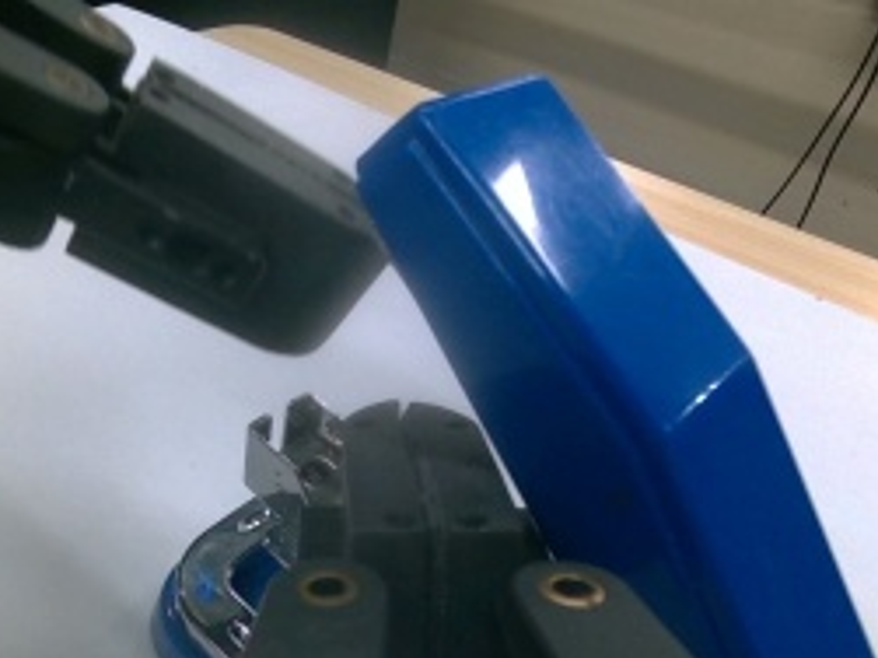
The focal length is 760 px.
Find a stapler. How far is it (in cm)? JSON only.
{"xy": [610, 351], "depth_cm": 8.3}
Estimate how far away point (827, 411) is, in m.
0.208
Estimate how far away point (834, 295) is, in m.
0.298
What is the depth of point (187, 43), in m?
0.393
